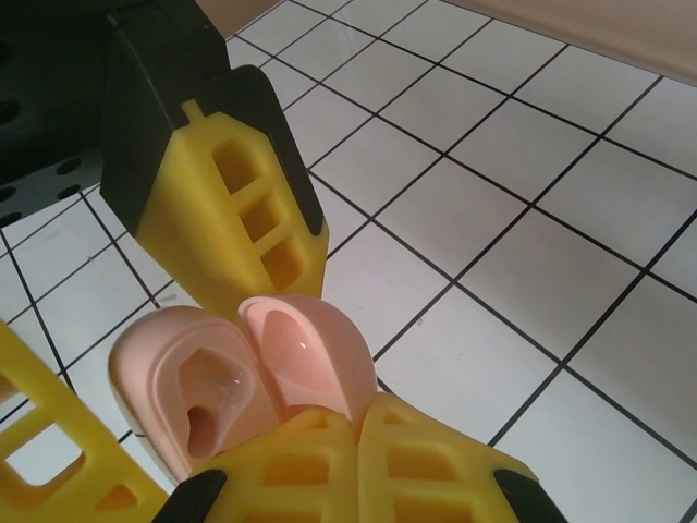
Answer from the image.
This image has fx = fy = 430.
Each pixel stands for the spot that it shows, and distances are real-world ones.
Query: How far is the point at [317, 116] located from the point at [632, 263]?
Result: That's roughly 348 millimetres.
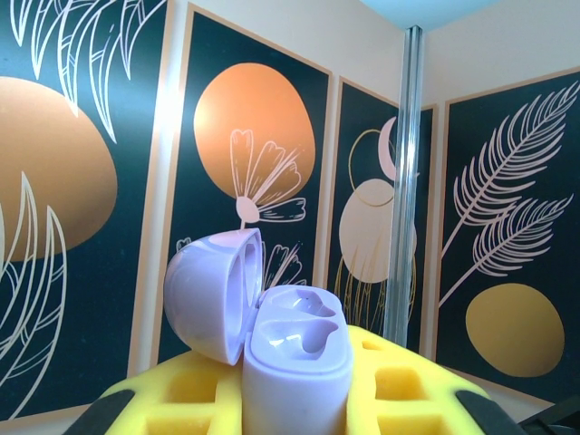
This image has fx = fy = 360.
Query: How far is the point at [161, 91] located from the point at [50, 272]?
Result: That's roughly 304 millimetres.
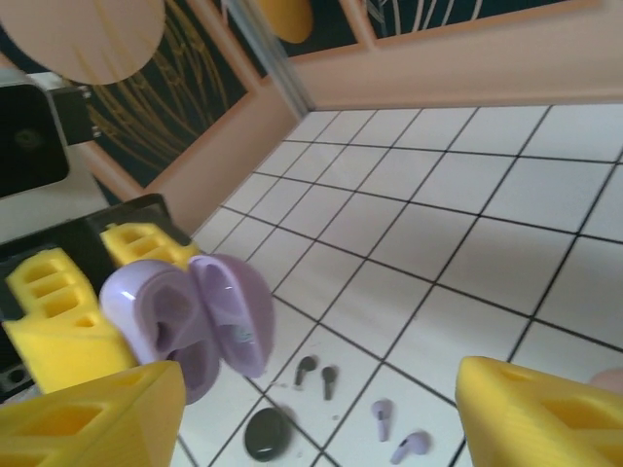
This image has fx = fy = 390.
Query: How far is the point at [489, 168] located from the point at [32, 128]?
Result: That's roughly 471 millimetres.
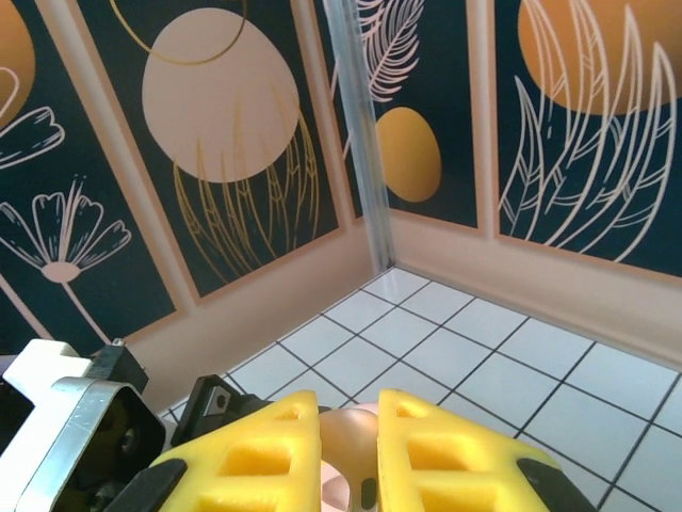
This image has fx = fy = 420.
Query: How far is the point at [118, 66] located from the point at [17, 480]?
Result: That's roughly 584 millimetres.
